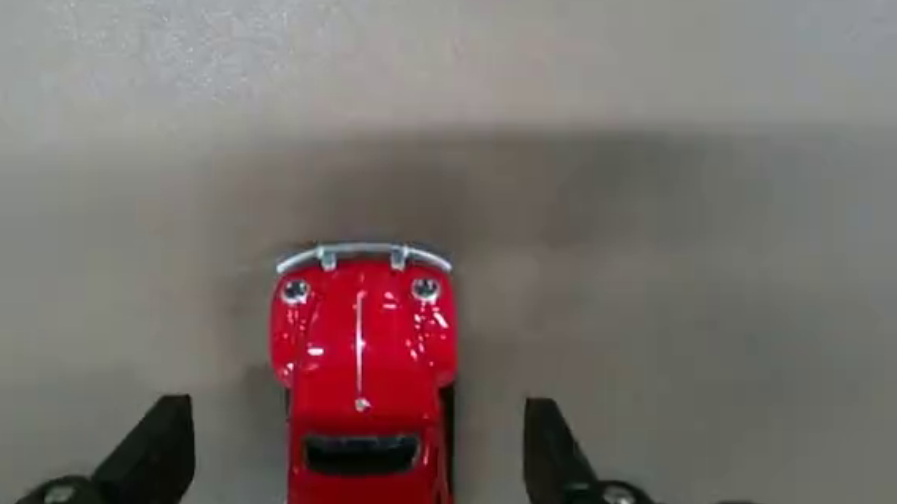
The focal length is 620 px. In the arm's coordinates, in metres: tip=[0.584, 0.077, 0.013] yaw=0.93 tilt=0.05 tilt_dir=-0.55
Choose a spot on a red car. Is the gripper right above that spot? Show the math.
Red car: pixel (362, 411)
Going straight down, the gripper lands at: (362, 411)
Error right in the picture ~ 0.001 m
Error up in the picture ~ 0.010 m
Picture right, in the arm's axes = (cos(yaw), sin(yaw)) = (cos(0.93), sin(0.93)) = (0.598, 0.802)
Picture up, in the arm's axes = (-sin(yaw), cos(yaw)) = (-0.802, 0.598)
Move = error right * picture right + error up * picture up = 0.001 * (0.598, 0.802) + 0.010 * (-0.802, 0.598) = (-0.007, 0.007) m
Target = tip + move = (0.584, 0.077) + (-0.007, 0.007) = (0.577, 0.084) m
Length of the move = sqrt((-0.007)**2 + 0.007**2) = 0.010 m
Lined up (within 0.02 m)? 0.010 < 0.02, so yes
